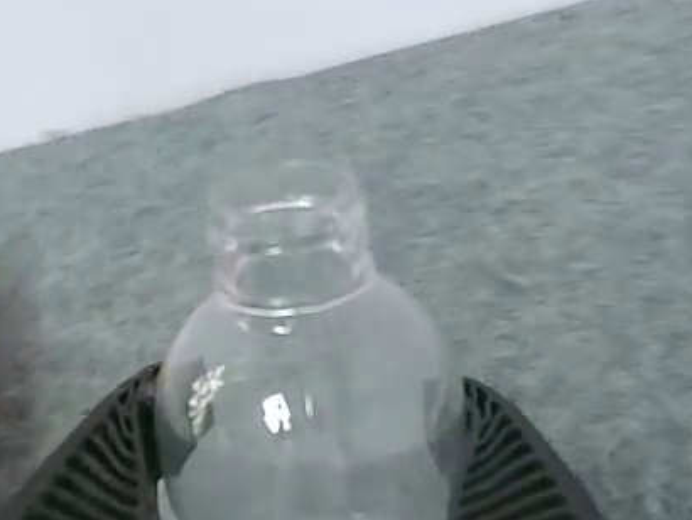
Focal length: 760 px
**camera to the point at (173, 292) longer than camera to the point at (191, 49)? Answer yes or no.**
no

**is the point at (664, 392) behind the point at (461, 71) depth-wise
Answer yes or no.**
no

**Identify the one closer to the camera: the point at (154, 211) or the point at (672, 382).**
point at (672, 382)

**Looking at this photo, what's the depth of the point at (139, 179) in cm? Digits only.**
41.8

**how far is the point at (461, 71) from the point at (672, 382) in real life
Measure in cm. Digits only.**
23.0

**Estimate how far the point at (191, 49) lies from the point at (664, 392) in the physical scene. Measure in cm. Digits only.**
33.5

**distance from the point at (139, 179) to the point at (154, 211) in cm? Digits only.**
3.0

